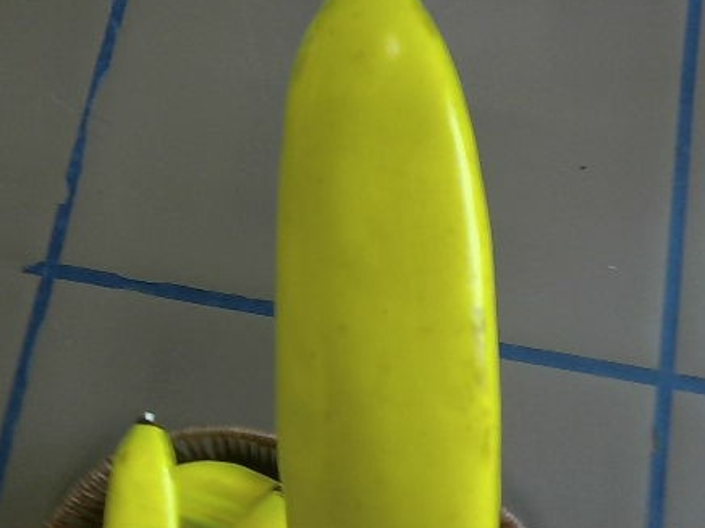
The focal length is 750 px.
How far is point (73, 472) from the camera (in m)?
0.466
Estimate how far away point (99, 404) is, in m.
0.475
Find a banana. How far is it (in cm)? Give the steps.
Location: (385, 286)
Endpoints: (277, 293), (493, 293)
Apparent size = 493 - 277 = 216 px
Real size ≈ 3.5 cm
Depth = focal length * real size / apparent size = 750 * 3.5 / 216 = 12.2 cm
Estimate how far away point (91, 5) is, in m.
0.536
